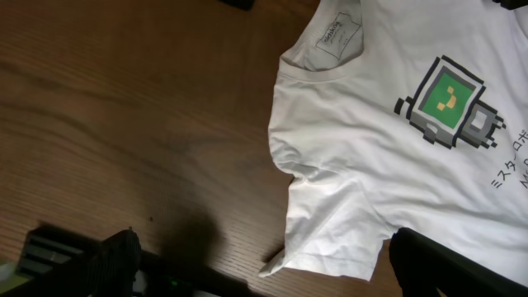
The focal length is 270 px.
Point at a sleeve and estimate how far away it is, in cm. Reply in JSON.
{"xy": [338, 232], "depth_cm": 36.6}
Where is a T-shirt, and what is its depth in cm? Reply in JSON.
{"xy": [398, 124], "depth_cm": 35.6}
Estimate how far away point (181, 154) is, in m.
0.369
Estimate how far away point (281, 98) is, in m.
0.355
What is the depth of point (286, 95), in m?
0.354
